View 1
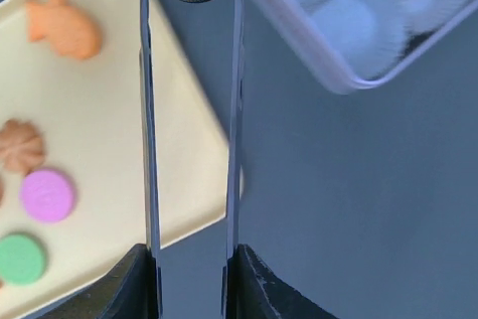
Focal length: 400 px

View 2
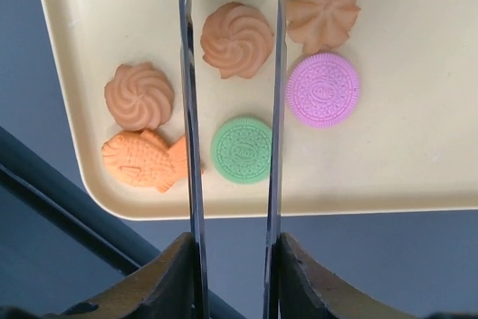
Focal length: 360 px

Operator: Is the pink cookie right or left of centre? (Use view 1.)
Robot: Left.
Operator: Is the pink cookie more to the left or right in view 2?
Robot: Right.
